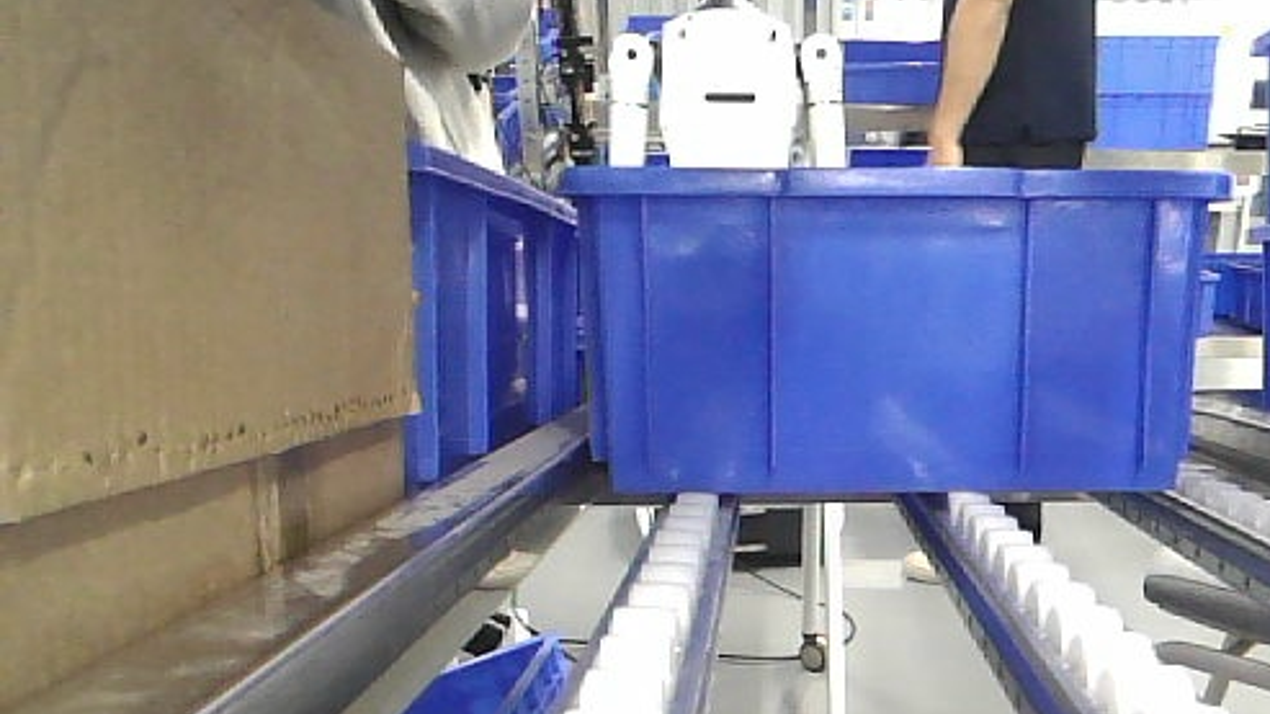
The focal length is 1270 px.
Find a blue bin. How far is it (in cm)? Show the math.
Location: (892, 326)
Edges: (587, 330), (1195, 334)
Apparent size = √((1195 - 587)² + (334 - 330)²) = 608 px
Actual size ≈ 33.1 cm
Depth = focal length · actual size / apparent size = 1270 · 33.1 / 608 = 69.1 cm
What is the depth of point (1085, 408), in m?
0.693
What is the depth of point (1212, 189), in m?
0.658
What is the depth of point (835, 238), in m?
0.664
